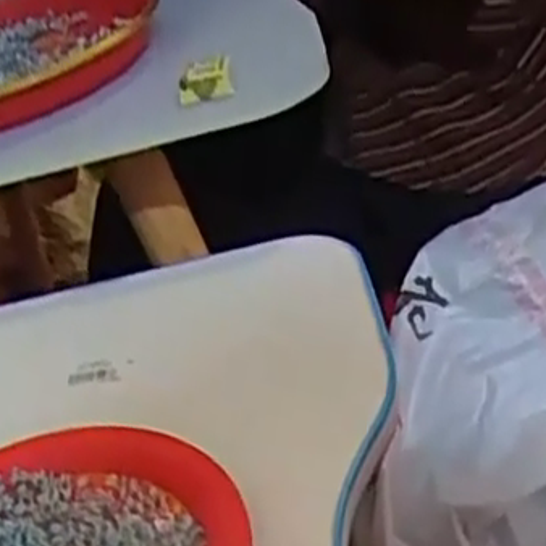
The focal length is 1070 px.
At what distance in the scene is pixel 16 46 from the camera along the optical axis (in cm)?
71.6

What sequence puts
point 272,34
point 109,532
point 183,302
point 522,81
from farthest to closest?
1. point 522,81
2. point 272,34
3. point 183,302
4. point 109,532

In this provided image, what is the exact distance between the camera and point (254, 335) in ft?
1.776

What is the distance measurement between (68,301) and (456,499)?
1.363ft

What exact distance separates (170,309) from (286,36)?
0.616 feet

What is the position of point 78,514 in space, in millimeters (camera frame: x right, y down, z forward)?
(-80, 99, 432)

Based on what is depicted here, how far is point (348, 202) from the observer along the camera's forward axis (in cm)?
90.6

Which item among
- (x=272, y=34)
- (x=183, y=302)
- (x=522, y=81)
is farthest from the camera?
(x=522, y=81)

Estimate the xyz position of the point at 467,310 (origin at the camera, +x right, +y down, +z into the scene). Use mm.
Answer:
(158, 31, 878)

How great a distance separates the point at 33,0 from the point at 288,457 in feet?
1.332

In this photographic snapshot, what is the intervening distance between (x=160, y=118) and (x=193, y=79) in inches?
1.05

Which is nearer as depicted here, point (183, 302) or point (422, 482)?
point (183, 302)

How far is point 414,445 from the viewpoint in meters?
0.853

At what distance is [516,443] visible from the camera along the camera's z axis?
2.838 feet

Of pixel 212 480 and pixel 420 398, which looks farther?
pixel 420 398

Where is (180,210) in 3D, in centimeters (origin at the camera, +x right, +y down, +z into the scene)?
(-6.0, -4.0, 69.7)

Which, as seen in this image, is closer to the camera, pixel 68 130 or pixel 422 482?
pixel 68 130

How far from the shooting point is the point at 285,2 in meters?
0.701

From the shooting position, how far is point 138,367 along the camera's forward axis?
0.522m

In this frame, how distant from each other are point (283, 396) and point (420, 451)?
0.352m

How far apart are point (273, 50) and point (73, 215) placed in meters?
1.078

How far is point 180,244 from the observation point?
71.8cm

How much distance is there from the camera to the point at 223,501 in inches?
16.39
